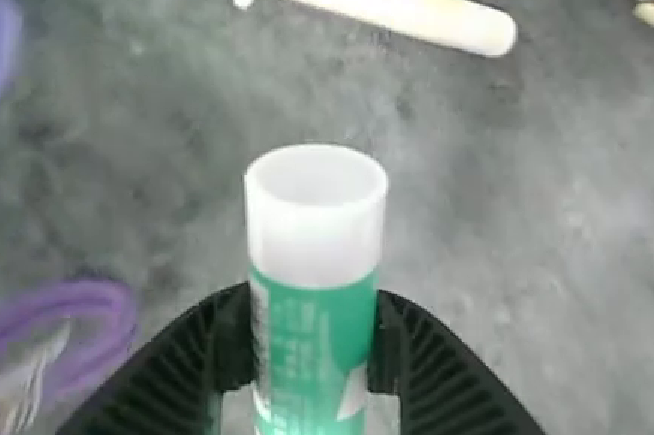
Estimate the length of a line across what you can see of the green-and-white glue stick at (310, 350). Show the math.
Real size: about 2.0 cm
Endpoints: (255, 350), (368, 350)
Size in the image = 368 - 255 = 113 px
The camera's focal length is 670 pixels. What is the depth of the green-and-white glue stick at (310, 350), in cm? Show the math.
Distance from the camera = focal length * real size / size in the image = 670 * 2.0 / 113 = 11.9 cm
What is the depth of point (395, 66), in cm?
17.9
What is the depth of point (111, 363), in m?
0.22
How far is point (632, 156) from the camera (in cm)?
18.9
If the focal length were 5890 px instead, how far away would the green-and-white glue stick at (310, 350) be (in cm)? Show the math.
Distance from the camera = focal length * real size / size in the image = 5890 * 2.0 / 113 = 104.2 cm
